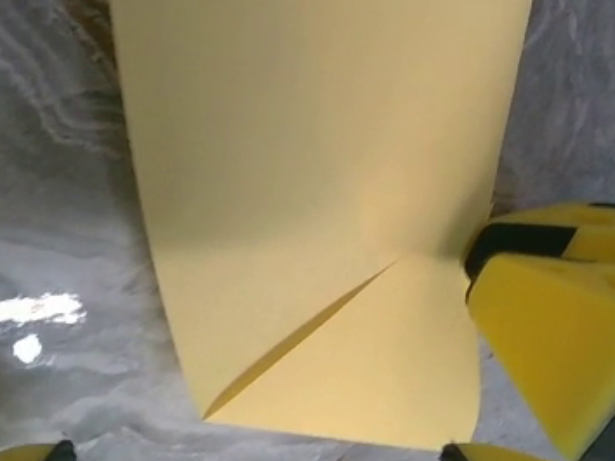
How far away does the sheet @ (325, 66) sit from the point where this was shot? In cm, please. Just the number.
11.4
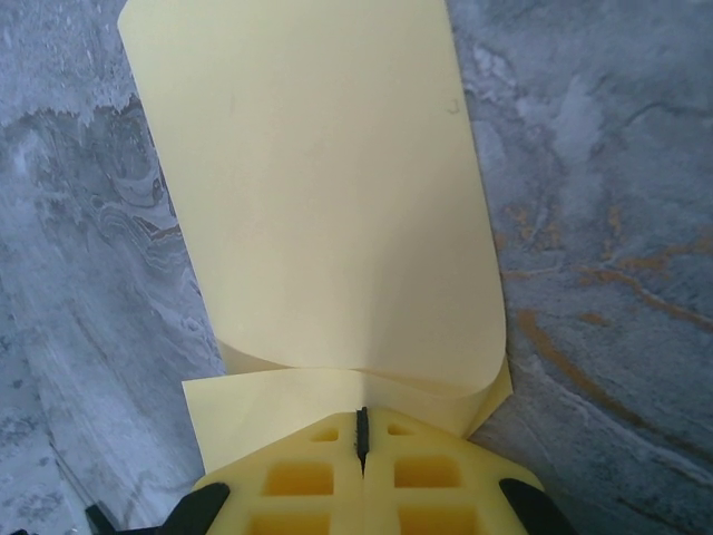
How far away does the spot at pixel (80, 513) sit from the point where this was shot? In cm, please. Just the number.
54.0
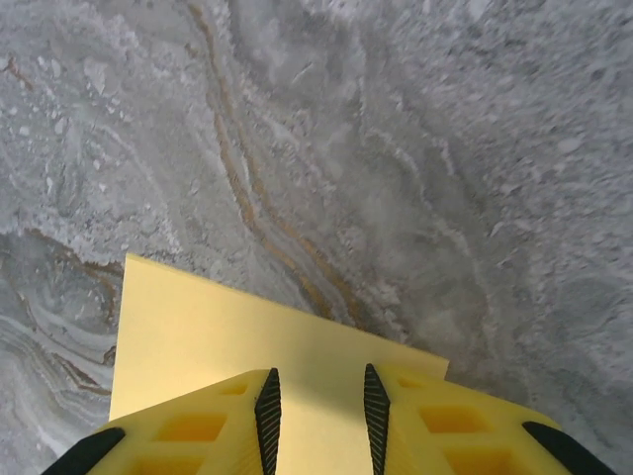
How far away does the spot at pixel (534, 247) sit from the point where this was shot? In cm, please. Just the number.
8.0
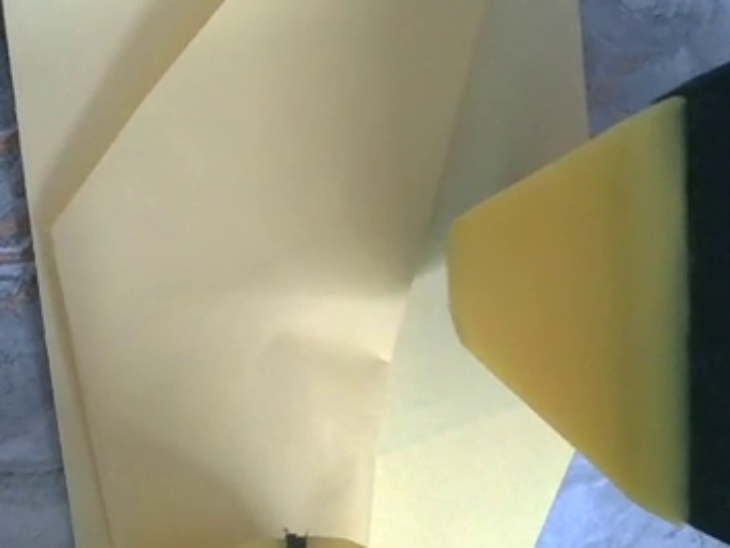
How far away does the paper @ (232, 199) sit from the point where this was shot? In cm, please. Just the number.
9.2
